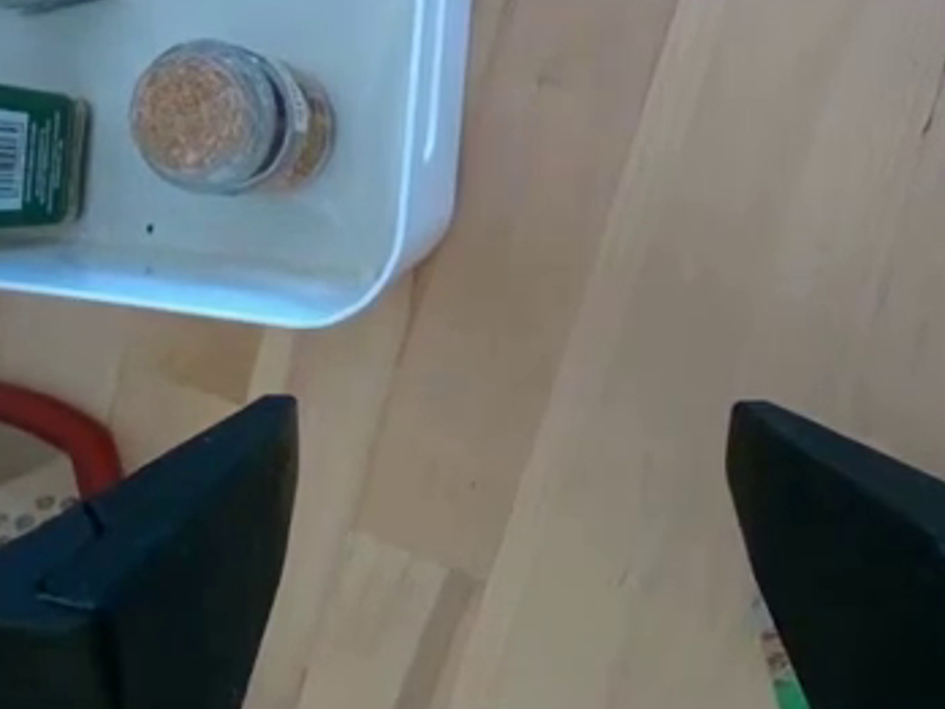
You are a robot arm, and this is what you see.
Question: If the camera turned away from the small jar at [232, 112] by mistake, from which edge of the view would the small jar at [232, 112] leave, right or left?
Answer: left

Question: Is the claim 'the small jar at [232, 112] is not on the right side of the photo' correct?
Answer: yes

